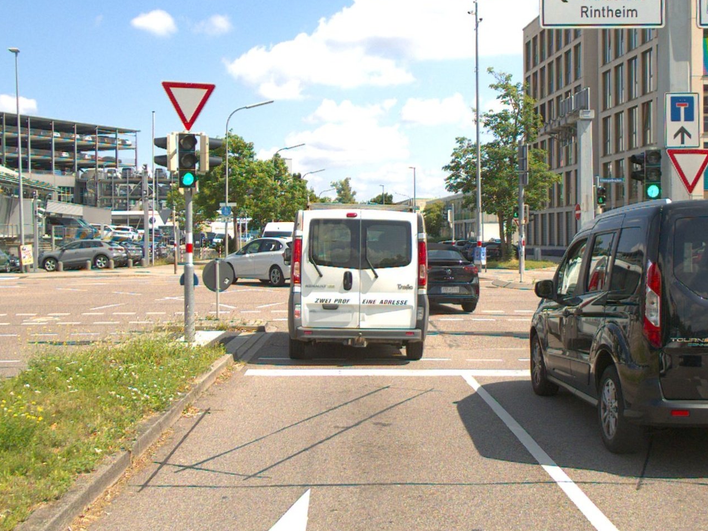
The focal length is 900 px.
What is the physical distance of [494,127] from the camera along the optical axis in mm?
59168

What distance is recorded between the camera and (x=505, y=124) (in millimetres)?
55993

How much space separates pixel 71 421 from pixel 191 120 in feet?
26.3

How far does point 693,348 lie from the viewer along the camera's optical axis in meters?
5.76

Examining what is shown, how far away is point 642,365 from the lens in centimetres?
595

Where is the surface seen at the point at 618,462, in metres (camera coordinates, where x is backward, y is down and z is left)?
(-6.30, 1.32, -1.87)

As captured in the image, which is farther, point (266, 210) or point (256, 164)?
point (266, 210)

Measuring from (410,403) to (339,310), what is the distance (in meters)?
2.89

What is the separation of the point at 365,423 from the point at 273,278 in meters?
22.4

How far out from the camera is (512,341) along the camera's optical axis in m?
14.5

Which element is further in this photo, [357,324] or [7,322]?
[7,322]

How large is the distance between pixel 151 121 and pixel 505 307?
10821 millimetres

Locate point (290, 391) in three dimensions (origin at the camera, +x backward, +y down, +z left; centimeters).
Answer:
(-937, 125, 66)

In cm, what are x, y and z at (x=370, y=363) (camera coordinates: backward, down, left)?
(-1154, 120, -21)

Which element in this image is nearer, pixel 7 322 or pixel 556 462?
pixel 556 462

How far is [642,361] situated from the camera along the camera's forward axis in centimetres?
596

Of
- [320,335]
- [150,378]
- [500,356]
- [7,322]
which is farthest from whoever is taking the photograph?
[7,322]

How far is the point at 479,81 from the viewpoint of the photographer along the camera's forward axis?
153 feet

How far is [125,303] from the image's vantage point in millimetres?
22544

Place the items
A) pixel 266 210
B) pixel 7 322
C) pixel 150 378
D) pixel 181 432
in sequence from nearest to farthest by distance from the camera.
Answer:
pixel 181 432 → pixel 150 378 → pixel 7 322 → pixel 266 210

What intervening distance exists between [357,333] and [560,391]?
3.03 metres

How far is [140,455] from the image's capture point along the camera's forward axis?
6.42 meters

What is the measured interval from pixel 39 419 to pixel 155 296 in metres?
19.4
